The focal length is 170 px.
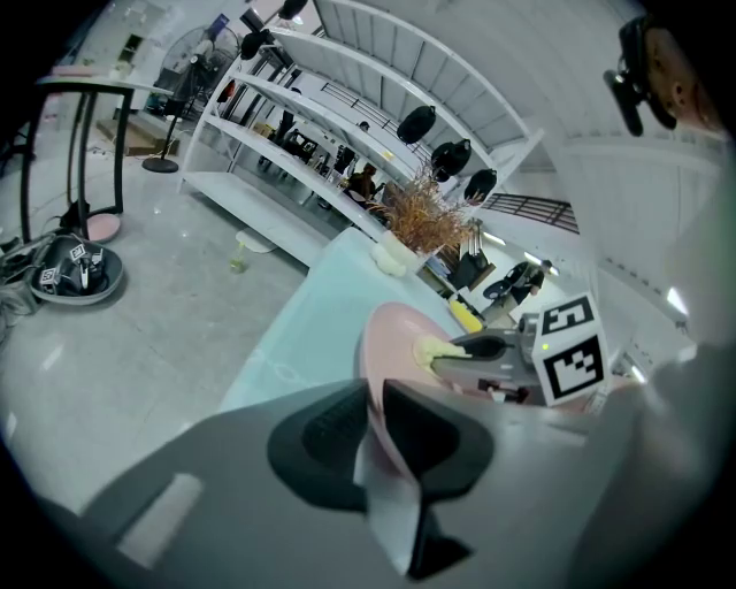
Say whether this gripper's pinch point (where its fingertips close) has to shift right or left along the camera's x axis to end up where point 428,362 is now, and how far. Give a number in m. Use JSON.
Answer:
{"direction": "right", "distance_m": 0.065}

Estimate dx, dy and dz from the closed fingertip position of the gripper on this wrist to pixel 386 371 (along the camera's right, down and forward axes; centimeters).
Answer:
(0.7, 2.4, 5.2)

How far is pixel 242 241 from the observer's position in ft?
3.442

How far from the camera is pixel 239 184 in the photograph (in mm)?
1215

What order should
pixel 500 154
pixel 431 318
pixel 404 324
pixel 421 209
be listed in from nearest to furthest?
pixel 404 324
pixel 421 209
pixel 431 318
pixel 500 154

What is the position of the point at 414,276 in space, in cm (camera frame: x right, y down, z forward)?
(15.1, -5.5, 60.0)

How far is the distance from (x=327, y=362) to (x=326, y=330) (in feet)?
0.113

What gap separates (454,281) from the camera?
164.3cm

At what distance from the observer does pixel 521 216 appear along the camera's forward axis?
336.2 cm

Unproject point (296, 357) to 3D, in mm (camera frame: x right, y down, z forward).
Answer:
(-58, 50, 122)

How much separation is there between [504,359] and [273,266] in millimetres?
1312

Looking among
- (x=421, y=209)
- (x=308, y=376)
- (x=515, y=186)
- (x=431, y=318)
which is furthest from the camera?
(x=515, y=186)

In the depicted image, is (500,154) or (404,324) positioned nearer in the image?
(404,324)

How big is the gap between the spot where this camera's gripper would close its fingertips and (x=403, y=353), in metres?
0.105

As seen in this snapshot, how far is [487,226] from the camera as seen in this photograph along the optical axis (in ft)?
16.789

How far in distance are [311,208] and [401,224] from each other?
1.564 metres

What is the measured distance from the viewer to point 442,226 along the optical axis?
12.83 inches

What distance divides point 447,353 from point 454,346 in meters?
0.014

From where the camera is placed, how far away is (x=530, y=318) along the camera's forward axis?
0.150 m

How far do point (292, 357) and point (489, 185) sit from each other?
1.197 m

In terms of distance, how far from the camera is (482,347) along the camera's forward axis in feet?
0.663

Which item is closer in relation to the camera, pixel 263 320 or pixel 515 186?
pixel 263 320

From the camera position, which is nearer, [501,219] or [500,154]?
[500,154]

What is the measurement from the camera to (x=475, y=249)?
14.424ft

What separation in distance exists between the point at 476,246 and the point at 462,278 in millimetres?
3652

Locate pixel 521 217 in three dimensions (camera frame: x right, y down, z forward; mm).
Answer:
(3699, -1842, 3304)

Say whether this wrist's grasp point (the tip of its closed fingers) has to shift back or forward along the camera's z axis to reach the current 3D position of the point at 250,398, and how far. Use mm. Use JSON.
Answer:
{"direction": "back", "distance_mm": 30}
